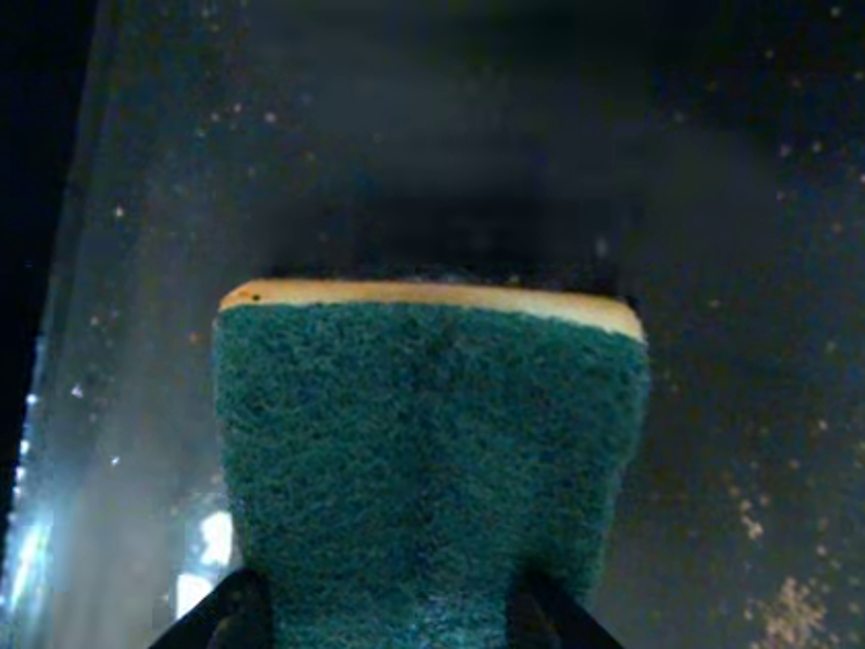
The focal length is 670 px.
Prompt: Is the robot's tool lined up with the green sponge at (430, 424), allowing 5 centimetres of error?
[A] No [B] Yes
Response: B

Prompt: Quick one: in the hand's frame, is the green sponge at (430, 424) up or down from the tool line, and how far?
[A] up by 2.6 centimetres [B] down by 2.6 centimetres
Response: A

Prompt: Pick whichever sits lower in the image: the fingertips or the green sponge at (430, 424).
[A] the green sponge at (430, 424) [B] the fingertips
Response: B

